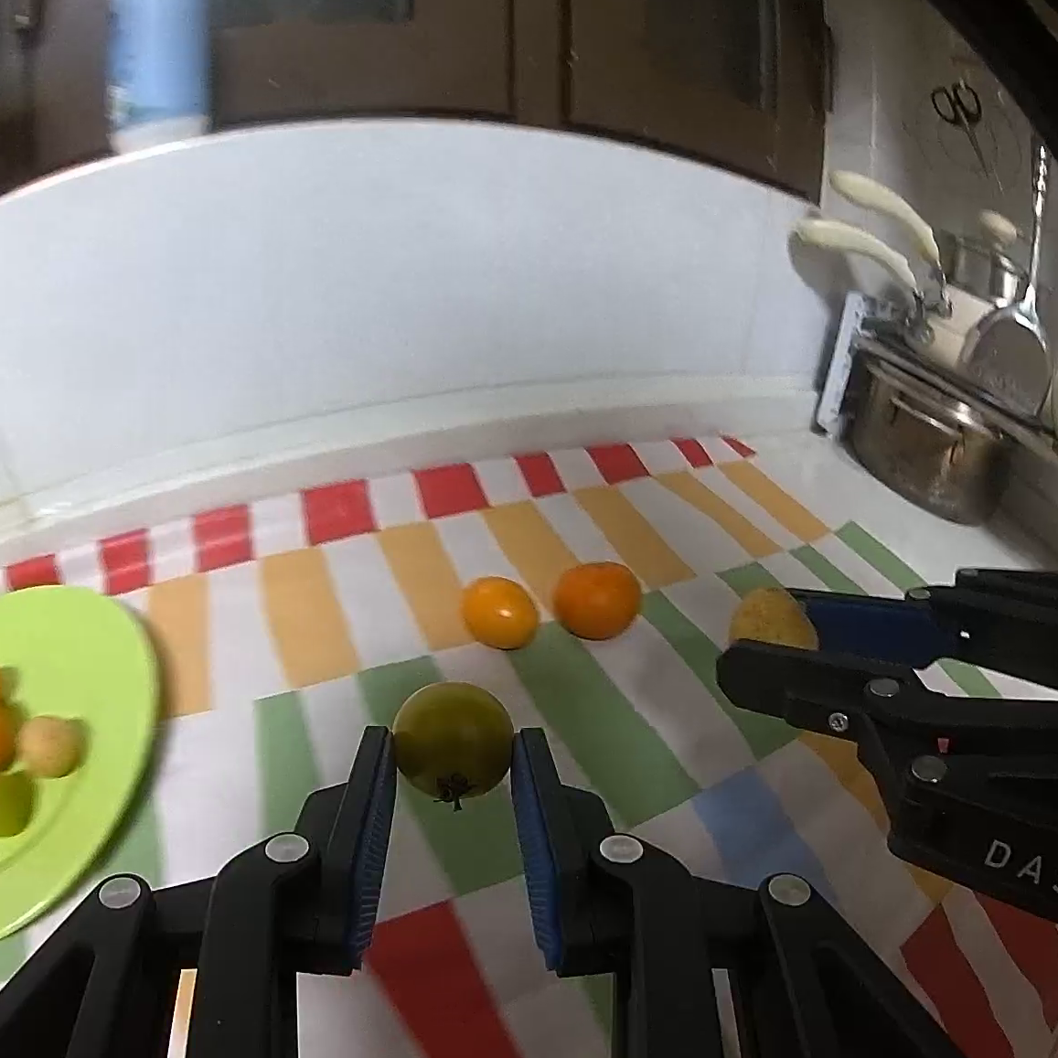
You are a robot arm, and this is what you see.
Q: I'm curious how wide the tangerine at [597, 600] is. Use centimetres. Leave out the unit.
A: 4.4
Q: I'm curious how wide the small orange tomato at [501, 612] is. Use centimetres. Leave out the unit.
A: 3.8
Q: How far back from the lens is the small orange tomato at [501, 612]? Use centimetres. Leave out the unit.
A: 25.2
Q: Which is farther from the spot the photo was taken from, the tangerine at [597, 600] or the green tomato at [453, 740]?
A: tangerine
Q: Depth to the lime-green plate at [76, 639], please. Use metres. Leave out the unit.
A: 0.247
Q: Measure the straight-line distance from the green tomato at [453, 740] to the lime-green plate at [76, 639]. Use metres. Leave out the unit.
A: 0.235
